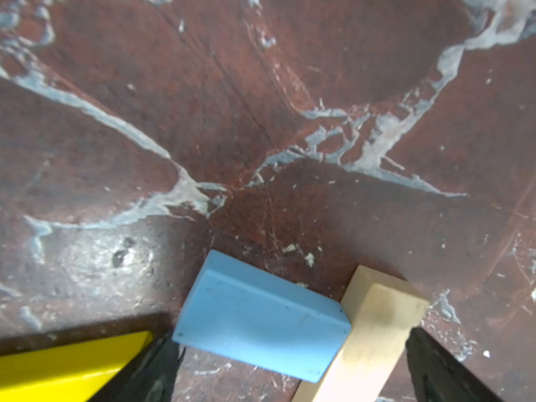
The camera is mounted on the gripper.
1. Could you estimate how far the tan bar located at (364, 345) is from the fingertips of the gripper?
3.1 centimetres
